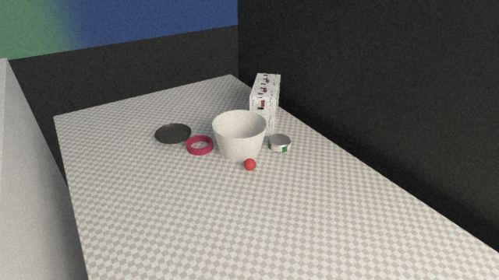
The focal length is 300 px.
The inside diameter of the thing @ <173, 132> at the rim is 14 cm.
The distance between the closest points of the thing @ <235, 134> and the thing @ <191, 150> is 2 cm.
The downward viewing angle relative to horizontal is 35°.
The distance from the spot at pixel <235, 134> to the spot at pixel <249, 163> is 21 cm.
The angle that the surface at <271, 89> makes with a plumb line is 90°.
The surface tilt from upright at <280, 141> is 88°.
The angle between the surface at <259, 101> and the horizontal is 89°.
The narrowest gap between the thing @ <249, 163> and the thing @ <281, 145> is 11 cm.
